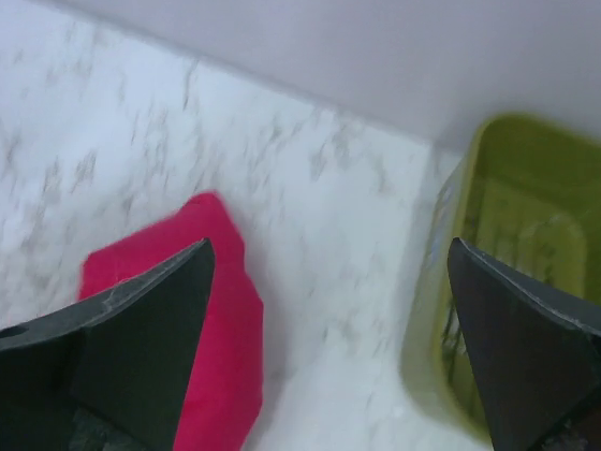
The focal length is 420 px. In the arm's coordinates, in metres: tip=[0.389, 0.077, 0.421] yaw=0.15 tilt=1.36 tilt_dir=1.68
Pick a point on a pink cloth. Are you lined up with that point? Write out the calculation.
Pink cloth: at (223, 399)
Spot straight below the gripper: (278, 370)
Error right in the image ≈ -0.059 m
Error up in the image ≈ -0.034 m
Image right, in the arm's axes = (cos(yaw), sin(yaw)) = (cos(0.15), sin(0.15)) = (0.989, 0.149)
Image up, in the arm's axes = (-sin(yaw), cos(yaw)) = (-0.149, 0.989)
Move = error right * image right + error up * image up = -0.059 * (0.989, 0.149) + (-0.034) * (-0.149, 0.989) = (-0.053, -0.042) m
Goal = tip + move = (0.389, 0.077) + (-0.053, -0.042) = (0.336, 0.035) m
Distance to move = sqrt((-0.053)^2 + (-0.042)^2) = 0.068 m
Lined up (within 0.02 m)? 0.068 >= 0.02, so no
